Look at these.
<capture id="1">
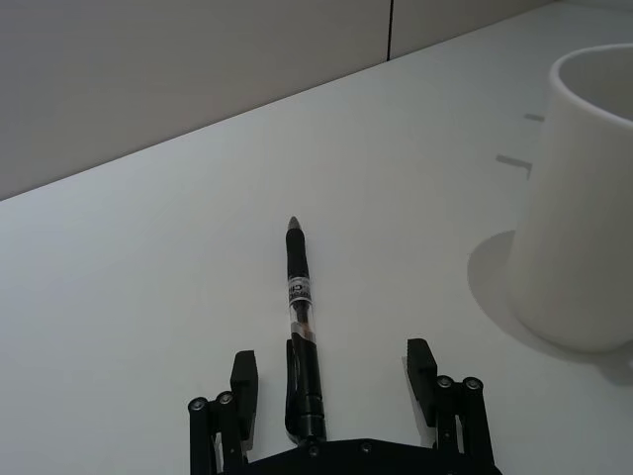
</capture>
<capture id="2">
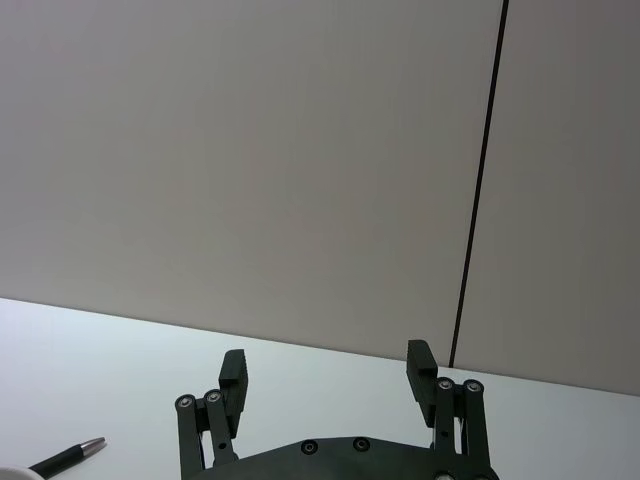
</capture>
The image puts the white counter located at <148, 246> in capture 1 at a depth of 0.24 m.
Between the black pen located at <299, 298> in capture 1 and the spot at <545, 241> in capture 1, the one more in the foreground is the spot at <545, 241> in capture 1.
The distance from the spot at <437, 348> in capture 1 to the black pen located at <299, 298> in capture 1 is 0.07 m.
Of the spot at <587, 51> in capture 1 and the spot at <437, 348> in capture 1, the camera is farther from the spot at <437, 348> in capture 1.
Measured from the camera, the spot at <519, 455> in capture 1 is 0.16 m away.
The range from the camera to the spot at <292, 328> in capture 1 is 0.20 m.
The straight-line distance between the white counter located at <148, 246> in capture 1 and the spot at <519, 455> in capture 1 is 0.22 m.
